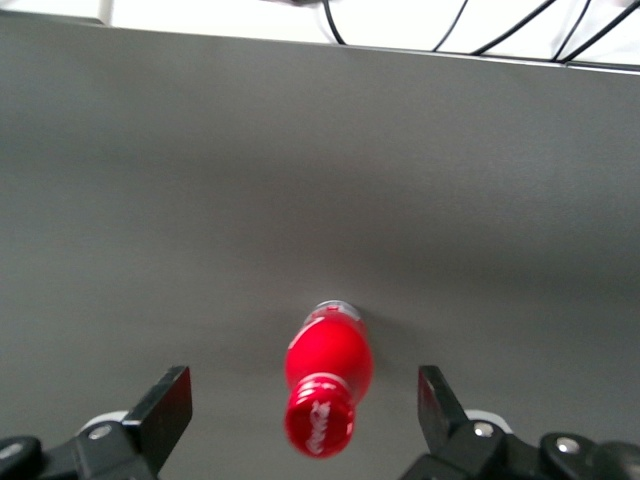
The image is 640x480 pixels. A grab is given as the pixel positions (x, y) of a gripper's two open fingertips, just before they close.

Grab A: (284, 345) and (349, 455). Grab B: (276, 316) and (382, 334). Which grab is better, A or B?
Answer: A

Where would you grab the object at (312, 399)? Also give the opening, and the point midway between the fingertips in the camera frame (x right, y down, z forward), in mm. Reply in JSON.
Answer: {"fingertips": [[271, 379], [379, 387]], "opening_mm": 56, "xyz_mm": [0, 74, 200]}

